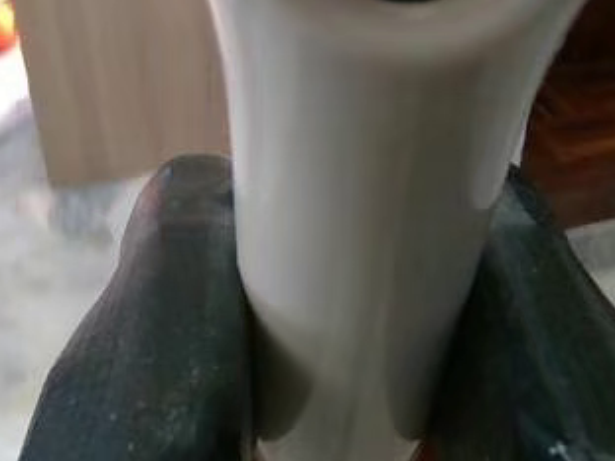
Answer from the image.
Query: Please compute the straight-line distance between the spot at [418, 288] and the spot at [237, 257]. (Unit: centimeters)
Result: Approximately 1.6 cm
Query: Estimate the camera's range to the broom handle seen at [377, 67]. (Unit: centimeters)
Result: Approximately 6.0 cm
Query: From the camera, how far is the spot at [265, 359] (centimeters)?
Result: Approximately 7.5 cm
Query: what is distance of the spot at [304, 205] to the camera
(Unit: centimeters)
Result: Approximately 6.1 cm
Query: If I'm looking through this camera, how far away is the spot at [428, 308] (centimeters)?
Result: Approximately 6.9 cm
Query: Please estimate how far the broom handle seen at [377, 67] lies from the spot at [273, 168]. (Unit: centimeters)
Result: Approximately 1.1 cm
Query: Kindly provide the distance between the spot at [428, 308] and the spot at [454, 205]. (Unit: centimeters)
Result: Approximately 1.1 cm
